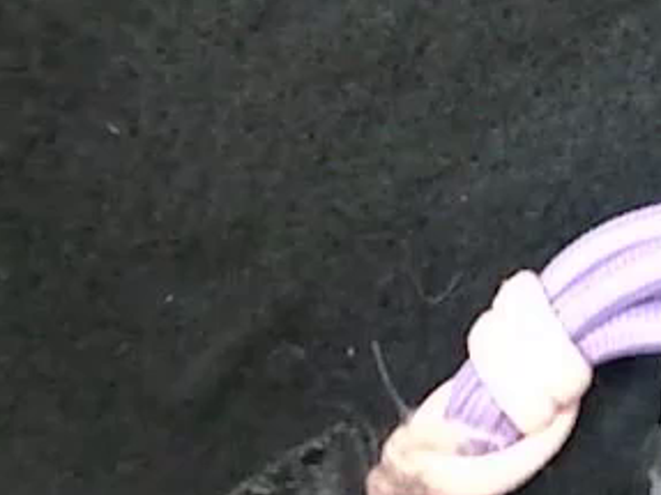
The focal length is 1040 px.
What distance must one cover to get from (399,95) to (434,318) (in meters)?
0.029

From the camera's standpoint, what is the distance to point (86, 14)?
0.139 meters

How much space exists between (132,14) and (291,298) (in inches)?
1.60

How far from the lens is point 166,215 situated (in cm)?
14.1

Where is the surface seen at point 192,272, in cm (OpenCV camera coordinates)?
(-1.8, 0.3, 14.2)

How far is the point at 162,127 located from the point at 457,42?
0.040 m

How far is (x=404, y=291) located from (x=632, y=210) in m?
0.031

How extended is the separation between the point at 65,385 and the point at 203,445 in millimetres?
21

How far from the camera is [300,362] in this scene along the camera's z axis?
141 millimetres

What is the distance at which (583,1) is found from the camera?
12.5 cm

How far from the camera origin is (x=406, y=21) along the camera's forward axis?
129 mm

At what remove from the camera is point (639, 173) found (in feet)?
0.422

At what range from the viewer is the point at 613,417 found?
13.4 centimetres

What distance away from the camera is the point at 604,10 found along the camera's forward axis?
125mm

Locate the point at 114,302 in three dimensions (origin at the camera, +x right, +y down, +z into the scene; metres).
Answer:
(-0.029, 0.008, 0.145)

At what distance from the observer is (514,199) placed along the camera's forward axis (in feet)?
0.430

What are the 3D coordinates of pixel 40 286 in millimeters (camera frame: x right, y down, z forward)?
(-39, 6, 147)
